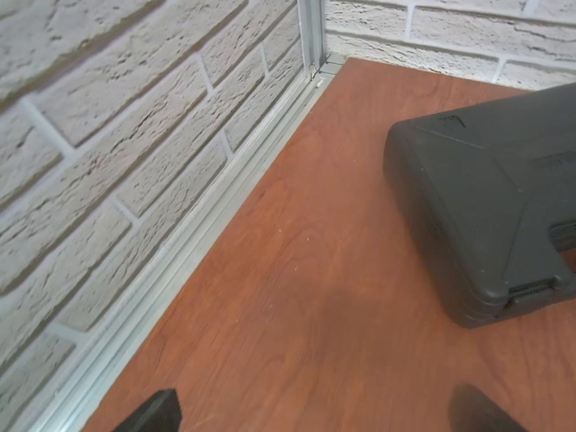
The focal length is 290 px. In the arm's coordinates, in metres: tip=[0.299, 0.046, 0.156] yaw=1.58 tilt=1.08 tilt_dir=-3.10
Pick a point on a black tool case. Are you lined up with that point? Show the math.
Black tool case: at (544, 181)
Going straight down, the gripper lands at: (329, 423)
Gap right in the picture ≈ 0.185 m
Gap up in the picture ≈ 0.155 m
Picture right, in the arm's axes = (cos(yaw), sin(yaw)) = (cos(1.58), sin(1.58)) = (-0.009, 1.000)
Picture up, in the arm's axes = (-sin(yaw), cos(yaw)) = (-1.000, -0.009)
Move = gap right · picture right + gap up · picture up = 0.185 · (-0.009, 1.000) + 0.155 · (-1.000, -0.009) = (-0.157, 0.184) m
New position = tip + move = (0.299, 0.046) + (-0.157, 0.184) = (0.142, 0.230) m
Length of the move = √((-0.157)² + 0.184²) = 0.242 m
Lined up (within 0.02 m)? 0.242 ≥ 0.02, so no
